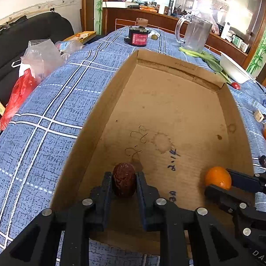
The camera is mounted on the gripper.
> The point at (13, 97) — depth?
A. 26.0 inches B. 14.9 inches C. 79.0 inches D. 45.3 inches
B
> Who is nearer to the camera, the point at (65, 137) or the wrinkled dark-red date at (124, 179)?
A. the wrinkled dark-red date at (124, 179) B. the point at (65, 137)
A
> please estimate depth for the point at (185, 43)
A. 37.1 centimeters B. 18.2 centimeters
A
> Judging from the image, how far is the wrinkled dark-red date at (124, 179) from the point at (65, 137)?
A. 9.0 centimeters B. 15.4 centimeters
A
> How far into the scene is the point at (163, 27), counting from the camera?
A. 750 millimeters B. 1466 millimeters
A
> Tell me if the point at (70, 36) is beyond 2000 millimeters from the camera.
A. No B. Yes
A
